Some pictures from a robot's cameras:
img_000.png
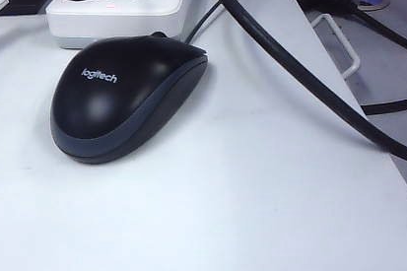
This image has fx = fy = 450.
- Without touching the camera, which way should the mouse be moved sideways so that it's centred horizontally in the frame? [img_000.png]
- Right.
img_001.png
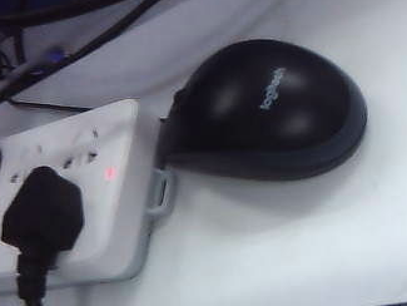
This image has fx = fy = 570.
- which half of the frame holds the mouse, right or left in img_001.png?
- Right.
